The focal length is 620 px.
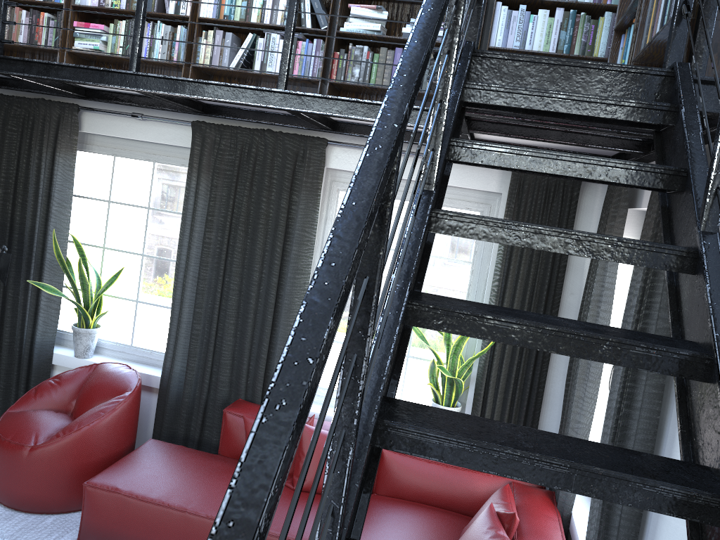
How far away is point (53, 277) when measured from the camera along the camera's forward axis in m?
4.41

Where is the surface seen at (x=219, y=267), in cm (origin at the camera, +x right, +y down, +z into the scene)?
(-94, 15, 416)

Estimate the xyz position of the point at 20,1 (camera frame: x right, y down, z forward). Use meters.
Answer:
(-2.28, -1.63, 4.18)

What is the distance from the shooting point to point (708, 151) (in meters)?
2.19

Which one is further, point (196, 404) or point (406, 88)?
point (196, 404)

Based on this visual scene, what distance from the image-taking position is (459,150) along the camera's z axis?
4.99ft

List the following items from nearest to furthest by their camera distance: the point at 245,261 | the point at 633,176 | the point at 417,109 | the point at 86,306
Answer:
the point at 633,176
the point at 417,109
the point at 245,261
the point at 86,306

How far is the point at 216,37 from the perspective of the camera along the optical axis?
389 cm

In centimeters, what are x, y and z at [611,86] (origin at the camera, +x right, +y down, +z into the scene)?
(69, -44, 171)

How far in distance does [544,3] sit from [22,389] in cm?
430

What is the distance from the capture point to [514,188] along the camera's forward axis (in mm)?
3721

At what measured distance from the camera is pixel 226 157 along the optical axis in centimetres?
409

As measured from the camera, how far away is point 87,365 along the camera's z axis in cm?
444

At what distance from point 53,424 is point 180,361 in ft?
2.75

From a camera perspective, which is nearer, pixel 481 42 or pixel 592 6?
pixel 592 6

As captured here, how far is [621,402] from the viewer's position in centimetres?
231

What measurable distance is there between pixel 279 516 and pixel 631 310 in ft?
6.68

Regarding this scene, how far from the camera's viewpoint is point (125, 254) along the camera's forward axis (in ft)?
14.9

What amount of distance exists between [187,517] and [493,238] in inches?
102

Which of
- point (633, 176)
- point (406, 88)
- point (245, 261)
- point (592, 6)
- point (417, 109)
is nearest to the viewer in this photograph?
point (406, 88)

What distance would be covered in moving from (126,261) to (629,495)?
418 centimetres

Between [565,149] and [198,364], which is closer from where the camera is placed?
[565,149]

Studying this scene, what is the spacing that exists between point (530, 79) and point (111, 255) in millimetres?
3682
